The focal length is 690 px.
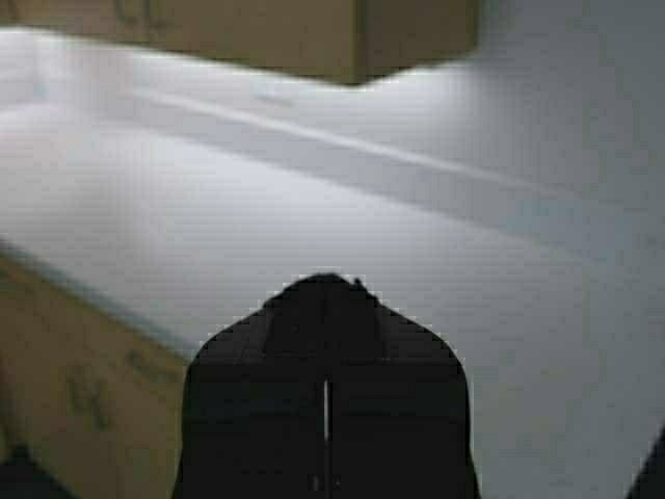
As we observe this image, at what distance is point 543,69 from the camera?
1123 millimetres

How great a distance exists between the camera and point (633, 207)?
1111mm

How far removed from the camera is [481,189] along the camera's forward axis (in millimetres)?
1275

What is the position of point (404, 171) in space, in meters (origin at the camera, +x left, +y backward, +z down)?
(-0.138, -1.371, -0.196)

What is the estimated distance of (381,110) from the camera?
1.354 metres

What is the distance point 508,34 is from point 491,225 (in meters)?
0.339

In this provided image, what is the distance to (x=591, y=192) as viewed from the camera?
45.14 inches

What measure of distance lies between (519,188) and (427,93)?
245mm

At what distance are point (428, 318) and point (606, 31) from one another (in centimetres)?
51.2

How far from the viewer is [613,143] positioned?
43.18 inches

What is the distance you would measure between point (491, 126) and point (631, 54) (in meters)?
0.257

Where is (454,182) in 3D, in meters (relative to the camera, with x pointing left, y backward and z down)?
(-0.226, -1.306, -0.165)

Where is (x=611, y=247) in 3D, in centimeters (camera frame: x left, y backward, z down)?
(-46.3, -115.7, -3.6)

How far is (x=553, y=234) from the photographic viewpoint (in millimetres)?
1216

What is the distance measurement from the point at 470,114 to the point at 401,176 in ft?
0.662

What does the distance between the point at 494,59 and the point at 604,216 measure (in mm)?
322

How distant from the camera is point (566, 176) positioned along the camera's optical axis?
1.164 metres

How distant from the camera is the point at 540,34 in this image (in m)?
1.107
